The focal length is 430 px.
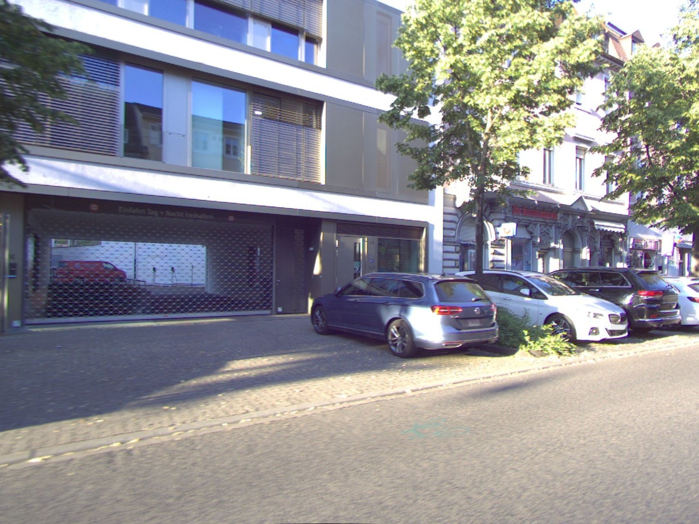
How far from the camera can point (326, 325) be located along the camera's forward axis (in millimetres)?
9926

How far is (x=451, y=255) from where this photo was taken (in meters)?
16.8

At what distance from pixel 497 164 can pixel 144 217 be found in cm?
1084

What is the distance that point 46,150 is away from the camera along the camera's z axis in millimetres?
9412

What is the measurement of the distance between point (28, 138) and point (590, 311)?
43.1 ft

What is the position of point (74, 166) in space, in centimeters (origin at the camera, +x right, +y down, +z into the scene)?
(-640, -214, 972)

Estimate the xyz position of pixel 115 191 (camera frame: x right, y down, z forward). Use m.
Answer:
(-5.67, -1.65, 10.17)

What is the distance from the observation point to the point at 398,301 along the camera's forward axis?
785cm

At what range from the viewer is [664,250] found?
25.2 metres

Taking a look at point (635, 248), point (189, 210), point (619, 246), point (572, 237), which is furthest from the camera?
point (635, 248)

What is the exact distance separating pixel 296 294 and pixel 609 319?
30.2 feet

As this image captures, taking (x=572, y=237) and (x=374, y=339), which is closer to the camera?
(x=374, y=339)

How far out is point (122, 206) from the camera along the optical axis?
10.9 metres

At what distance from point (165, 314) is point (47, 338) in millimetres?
3614

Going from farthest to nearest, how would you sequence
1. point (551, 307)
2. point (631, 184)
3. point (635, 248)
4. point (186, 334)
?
point (635, 248) → point (631, 184) → point (551, 307) → point (186, 334)

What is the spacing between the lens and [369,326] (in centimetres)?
841

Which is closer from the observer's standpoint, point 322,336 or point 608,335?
point 322,336

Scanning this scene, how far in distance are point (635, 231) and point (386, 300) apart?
22673 mm

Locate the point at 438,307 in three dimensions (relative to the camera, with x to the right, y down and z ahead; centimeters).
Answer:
(146, 72, 717)

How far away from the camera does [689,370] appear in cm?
697

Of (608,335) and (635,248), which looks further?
(635,248)

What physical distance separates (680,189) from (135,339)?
58.6 feet

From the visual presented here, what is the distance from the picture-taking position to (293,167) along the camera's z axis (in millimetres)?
13054
